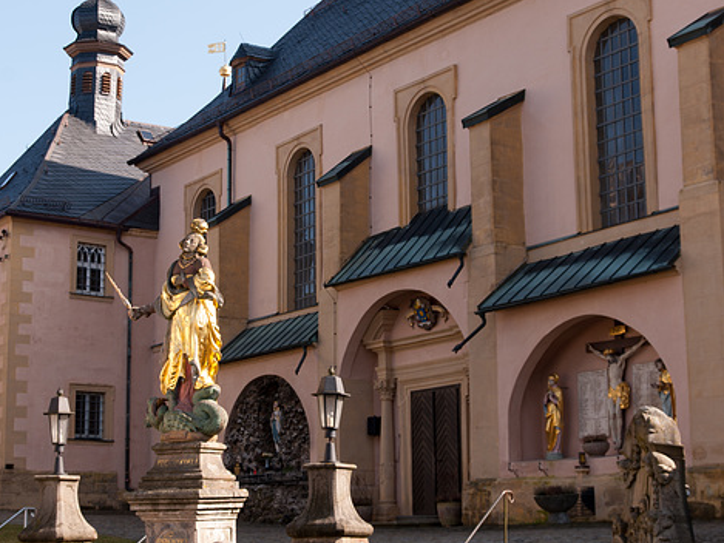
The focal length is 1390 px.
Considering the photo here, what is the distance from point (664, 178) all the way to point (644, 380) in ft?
10.7

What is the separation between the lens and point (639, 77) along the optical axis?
76.3 ft

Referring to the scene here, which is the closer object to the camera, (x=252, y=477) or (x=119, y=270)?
(x=252, y=477)

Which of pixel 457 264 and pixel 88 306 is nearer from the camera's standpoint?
pixel 457 264

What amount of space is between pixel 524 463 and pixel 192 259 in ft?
33.1

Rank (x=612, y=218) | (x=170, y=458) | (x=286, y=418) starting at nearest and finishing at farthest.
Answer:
(x=170, y=458)
(x=612, y=218)
(x=286, y=418)

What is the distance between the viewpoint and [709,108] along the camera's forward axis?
67.8ft

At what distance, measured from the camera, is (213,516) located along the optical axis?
557 inches

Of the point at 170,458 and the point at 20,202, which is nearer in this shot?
the point at 170,458

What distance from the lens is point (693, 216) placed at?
68.2ft

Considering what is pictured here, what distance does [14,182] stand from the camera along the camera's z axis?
3803 cm

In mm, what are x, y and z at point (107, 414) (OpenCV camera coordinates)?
(-6399, 3589, 34887)

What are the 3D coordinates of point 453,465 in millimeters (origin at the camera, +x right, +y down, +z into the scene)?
(1700, 3621, 26195)

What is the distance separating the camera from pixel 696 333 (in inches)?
806

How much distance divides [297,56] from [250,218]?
4179 mm

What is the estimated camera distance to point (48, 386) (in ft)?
111

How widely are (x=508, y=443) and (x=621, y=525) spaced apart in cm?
1079

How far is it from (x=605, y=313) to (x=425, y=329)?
5.28 metres

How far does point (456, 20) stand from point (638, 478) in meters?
15.8

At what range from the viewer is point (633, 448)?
13.0 metres

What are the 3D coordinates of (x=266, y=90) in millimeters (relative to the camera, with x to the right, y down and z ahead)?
(-2255, -4277, 32756)

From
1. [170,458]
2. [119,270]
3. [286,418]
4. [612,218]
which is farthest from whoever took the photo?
[119,270]

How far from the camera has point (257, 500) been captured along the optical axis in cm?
2995
